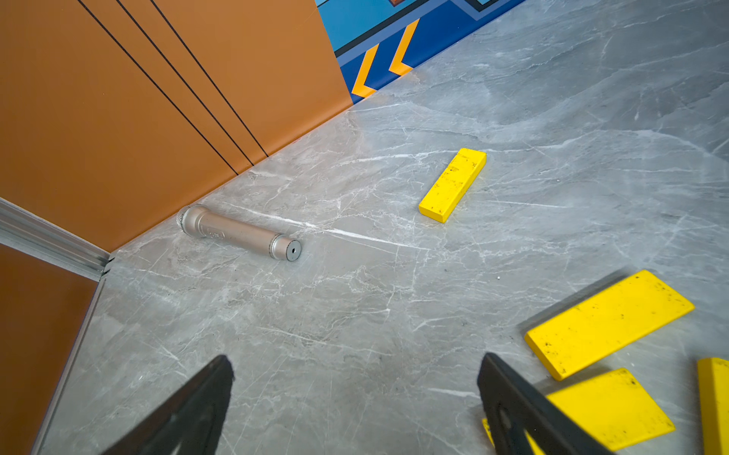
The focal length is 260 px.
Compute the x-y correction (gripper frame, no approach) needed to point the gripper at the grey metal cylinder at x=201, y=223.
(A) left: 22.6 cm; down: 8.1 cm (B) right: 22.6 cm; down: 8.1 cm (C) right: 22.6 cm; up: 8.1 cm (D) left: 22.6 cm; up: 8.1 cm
A
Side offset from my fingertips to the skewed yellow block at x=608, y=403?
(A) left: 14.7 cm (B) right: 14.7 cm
B
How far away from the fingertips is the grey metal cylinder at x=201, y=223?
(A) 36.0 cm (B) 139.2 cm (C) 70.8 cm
A
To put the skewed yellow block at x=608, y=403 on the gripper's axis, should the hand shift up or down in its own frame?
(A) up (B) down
B
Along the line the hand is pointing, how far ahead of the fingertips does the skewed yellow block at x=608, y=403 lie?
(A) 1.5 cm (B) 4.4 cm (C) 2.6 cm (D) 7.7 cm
C
